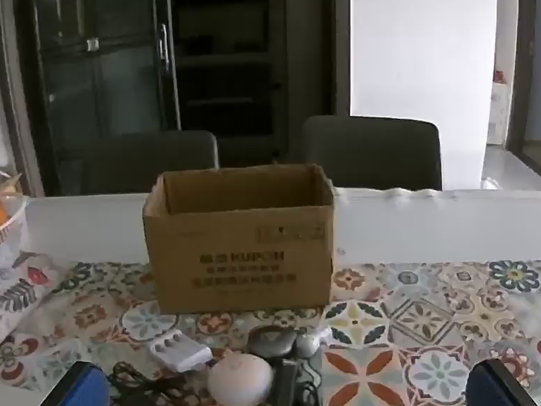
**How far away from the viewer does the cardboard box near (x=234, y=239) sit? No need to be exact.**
51 cm.

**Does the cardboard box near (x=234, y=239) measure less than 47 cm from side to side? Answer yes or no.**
Yes.

